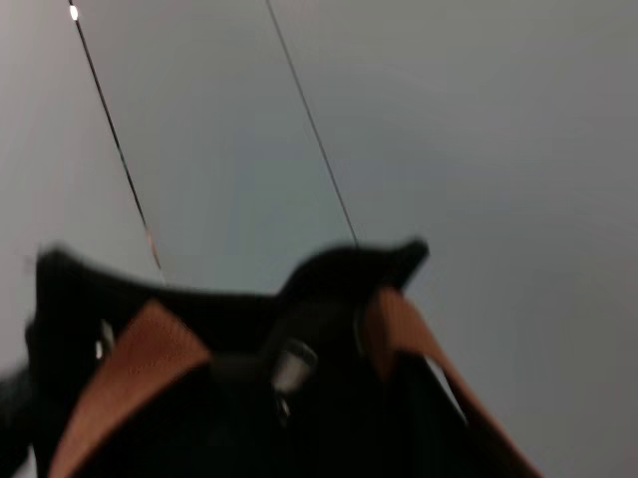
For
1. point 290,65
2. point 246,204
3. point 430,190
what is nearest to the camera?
point 430,190

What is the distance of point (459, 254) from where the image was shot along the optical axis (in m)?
0.540

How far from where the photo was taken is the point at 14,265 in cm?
76.8

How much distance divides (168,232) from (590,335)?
1.894 feet

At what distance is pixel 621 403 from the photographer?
0.466m

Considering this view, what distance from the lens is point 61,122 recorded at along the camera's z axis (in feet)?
2.852

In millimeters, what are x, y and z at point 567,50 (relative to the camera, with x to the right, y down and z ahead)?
(176, -139, 443)

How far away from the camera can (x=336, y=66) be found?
594mm

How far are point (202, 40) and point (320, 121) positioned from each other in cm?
21.1

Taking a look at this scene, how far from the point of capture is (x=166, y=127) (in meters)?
0.810

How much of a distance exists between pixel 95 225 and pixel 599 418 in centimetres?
67.3

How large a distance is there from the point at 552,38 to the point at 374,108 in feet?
0.573

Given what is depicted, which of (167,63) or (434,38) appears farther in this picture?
(167,63)

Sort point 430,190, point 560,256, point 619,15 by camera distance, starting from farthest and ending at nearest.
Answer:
point 430,190, point 560,256, point 619,15

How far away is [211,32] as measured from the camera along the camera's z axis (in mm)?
712

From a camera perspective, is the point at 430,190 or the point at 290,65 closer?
the point at 430,190

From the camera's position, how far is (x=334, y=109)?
60.6 cm

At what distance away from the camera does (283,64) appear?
2.108 feet

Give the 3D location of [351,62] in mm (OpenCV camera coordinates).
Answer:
(25, -171, 581)

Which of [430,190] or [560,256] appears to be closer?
[560,256]

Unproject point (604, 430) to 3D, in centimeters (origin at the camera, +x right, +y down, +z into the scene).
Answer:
(21.9, 15.0, 47.9)

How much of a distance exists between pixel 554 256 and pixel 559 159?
76 mm

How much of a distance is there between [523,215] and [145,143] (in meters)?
0.565
